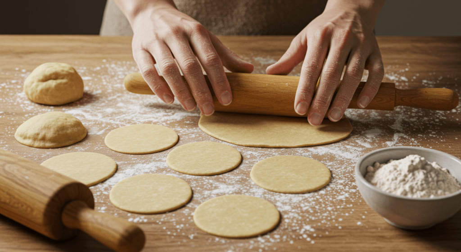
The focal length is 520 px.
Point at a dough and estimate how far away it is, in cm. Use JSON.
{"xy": [272, 130], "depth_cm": 60.5}
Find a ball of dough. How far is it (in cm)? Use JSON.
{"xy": [51, 130], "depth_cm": 56.6}
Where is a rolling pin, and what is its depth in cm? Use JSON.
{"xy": [287, 86], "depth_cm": 61.6}
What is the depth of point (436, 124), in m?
0.619
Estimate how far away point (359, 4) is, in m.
0.685
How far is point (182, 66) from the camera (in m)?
0.612
